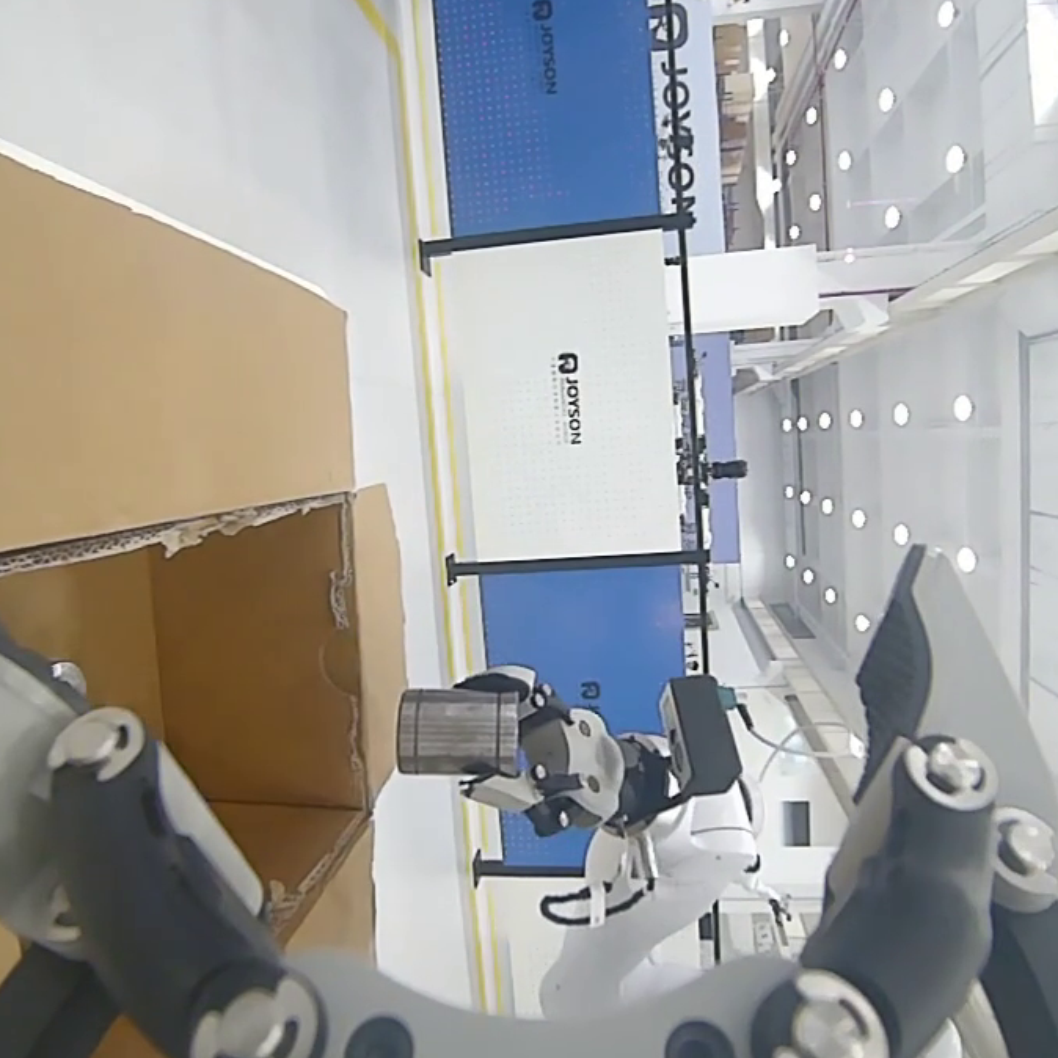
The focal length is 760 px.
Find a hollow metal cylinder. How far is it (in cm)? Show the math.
Pixel: (452, 735)
Edges: (397, 732), (517, 732)
Size in the image = 517 - 397 = 120 px
Real size: about 7.0 cm
Depth = focal length * real size / size in the image = 760 * 7.0 / 120 = 44.3 cm
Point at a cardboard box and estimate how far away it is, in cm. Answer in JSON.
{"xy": [159, 521], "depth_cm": 28.1}
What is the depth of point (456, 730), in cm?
44.0
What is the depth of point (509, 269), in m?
3.144
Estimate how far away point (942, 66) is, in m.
5.291
